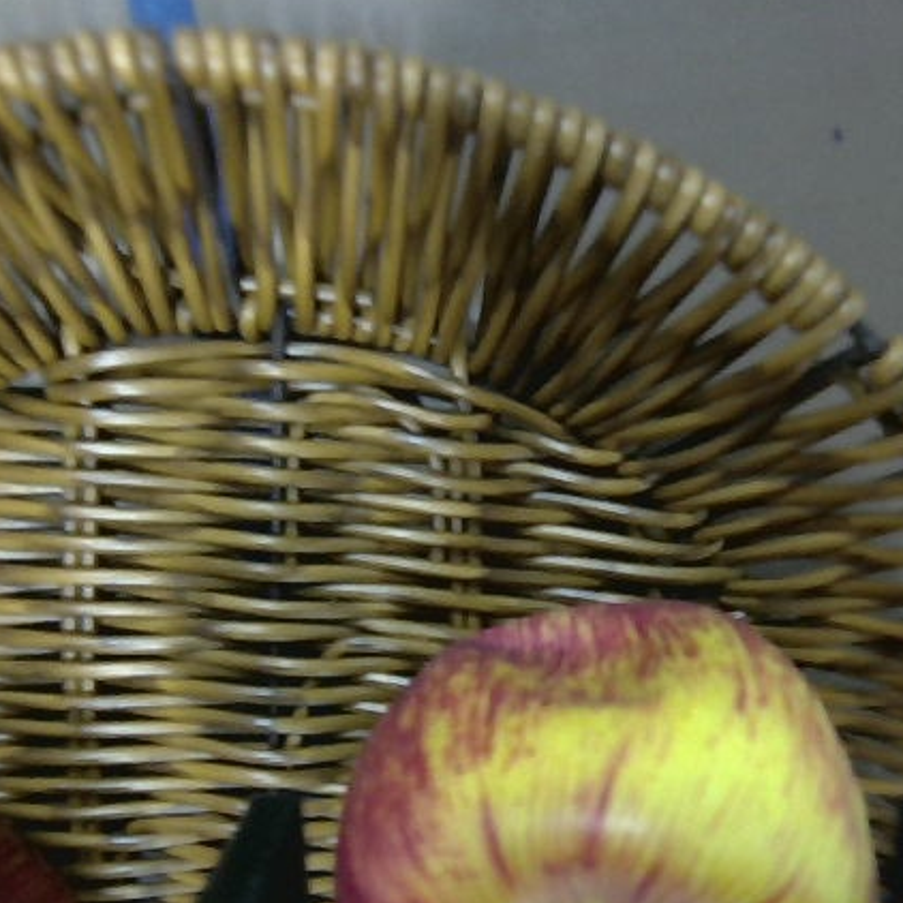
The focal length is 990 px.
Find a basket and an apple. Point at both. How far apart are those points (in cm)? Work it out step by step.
Basket: at (251, 366), depth ≈ 15.2 cm
Apple: at (604, 816), depth ≈ 10.3 cm
Difference across the image ≈ 7.3 cm
Depth difference = 15.2 - 10.3 = 4.9 cm
Total distance = √(difference across the image² + depth difference²) = √(7.3² + 4.9²) = 8.8 cm
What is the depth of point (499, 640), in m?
0.127
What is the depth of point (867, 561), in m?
0.145
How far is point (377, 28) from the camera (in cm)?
15.1
